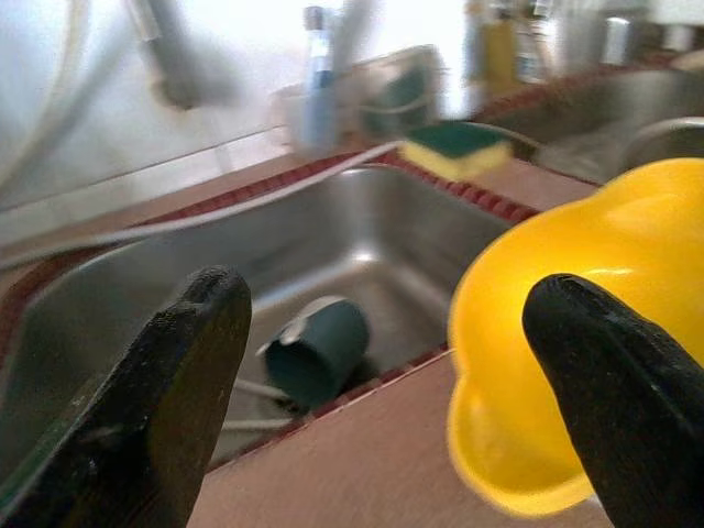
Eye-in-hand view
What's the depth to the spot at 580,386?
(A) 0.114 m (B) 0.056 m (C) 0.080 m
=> (C) 0.080 m
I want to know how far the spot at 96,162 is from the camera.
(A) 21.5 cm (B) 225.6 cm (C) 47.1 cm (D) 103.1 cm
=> (C) 47.1 cm
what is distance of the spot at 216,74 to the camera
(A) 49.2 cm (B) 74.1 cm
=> (A) 49.2 cm
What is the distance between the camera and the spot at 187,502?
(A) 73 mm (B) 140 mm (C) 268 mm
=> (A) 73 mm
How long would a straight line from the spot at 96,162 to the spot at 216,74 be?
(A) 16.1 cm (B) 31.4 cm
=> (A) 16.1 cm
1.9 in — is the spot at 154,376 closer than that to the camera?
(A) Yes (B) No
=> (B) No
